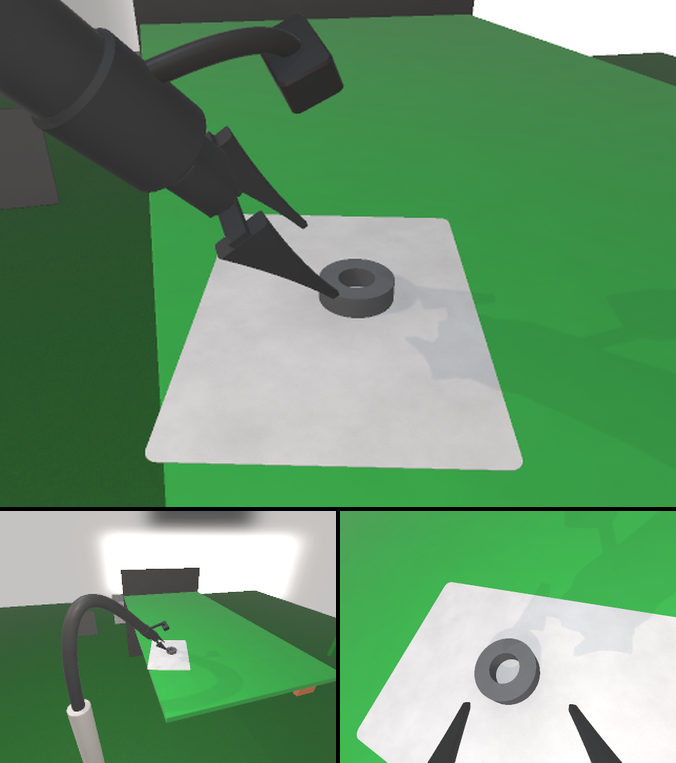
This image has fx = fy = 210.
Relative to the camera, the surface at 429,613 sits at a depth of 0.311 m.
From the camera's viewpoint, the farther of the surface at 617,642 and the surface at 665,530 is the surface at 665,530.
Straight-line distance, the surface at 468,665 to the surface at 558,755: 0.131 m.
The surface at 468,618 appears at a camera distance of 0.281 m.
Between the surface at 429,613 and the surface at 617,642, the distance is 0.249 m.
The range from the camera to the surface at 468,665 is 0.249 m.
